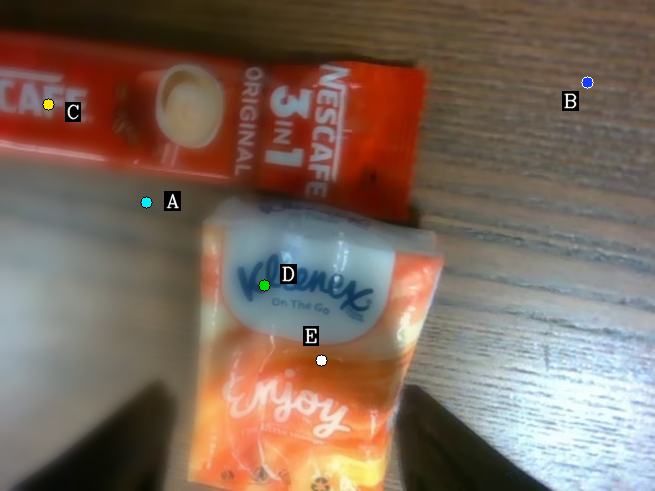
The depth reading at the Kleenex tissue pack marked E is 100 mm.
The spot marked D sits 95 mm from the camera.
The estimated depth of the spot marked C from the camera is 103 mm.
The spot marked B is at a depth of 106 mm.
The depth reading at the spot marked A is 121 mm.
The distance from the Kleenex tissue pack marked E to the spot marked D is 22 mm.
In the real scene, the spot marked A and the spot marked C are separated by 34 mm, point to point.
